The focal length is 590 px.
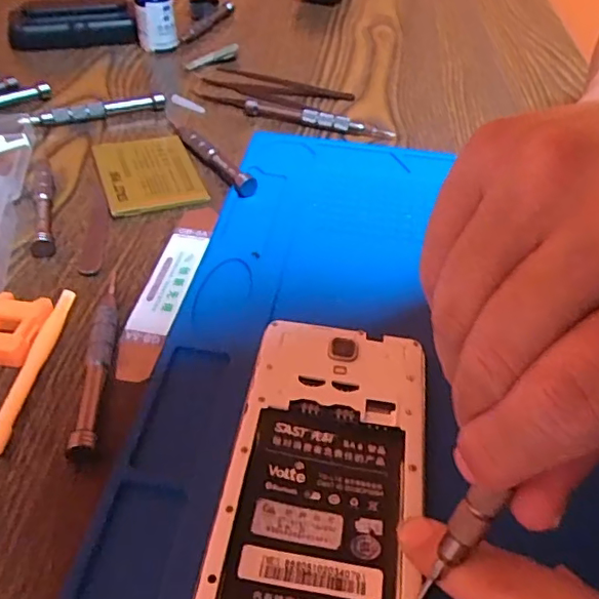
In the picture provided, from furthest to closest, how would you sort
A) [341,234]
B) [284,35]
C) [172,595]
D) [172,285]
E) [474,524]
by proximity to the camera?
[284,35], [341,234], [172,285], [172,595], [474,524]

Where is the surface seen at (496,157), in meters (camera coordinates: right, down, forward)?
(0.051, -0.037, 0.152)

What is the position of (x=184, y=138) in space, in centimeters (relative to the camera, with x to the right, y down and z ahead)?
(-7.5, -10.5, 38.4)

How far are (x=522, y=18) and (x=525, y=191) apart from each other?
538 millimetres

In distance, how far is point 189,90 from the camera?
1.447 feet

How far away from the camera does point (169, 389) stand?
0.800 ft

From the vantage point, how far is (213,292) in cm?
28.4

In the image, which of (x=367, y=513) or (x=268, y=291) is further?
(x=268, y=291)

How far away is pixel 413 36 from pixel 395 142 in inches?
7.56

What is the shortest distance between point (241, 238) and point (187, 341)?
0.252 ft

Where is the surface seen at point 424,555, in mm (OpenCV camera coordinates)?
(38, 79, 182)

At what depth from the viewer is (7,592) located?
0.610 ft

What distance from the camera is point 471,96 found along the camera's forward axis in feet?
1.497

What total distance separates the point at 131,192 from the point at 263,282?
103 mm

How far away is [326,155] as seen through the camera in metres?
0.386

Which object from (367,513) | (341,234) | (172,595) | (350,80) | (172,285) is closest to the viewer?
(172,595)

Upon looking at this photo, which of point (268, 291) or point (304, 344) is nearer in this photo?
point (304, 344)

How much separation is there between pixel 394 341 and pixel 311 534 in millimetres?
93

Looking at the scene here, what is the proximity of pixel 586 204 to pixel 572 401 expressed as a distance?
44 millimetres

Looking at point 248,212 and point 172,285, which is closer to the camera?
point 172,285

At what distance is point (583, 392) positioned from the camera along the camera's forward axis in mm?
125

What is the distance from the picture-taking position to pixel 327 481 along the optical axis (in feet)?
0.696

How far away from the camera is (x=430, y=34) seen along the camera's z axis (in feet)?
1.784
